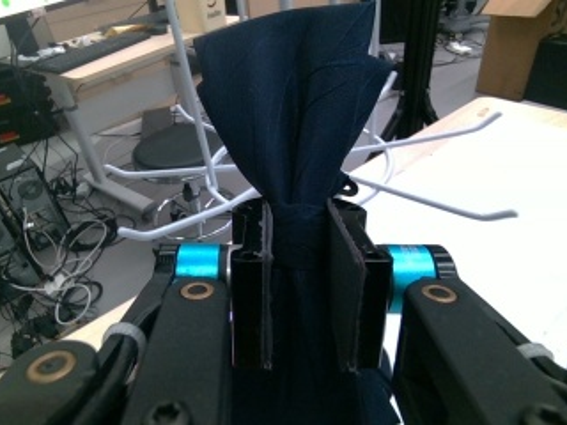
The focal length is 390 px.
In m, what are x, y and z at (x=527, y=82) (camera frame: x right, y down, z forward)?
(1.240, -0.666, 2.034)

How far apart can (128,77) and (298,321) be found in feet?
6.050

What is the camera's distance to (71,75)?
114.2cm

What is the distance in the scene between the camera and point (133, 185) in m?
1.774

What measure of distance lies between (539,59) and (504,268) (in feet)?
6.596

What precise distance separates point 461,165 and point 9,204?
1434 mm

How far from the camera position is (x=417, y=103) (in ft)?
4.911

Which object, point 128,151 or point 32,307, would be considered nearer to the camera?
point 32,307

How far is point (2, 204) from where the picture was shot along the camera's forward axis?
1248mm

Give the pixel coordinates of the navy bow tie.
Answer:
(291, 114)

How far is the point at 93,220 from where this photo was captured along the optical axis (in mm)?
1570

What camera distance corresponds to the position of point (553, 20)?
1951mm

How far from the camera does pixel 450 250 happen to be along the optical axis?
17.09 inches

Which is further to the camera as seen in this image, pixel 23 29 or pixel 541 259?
pixel 23 29

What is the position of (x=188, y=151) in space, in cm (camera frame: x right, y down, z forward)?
(-28.6, -18.4, 114.2)

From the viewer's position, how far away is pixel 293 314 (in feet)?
0.304

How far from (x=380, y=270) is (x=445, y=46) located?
3341 millimetres
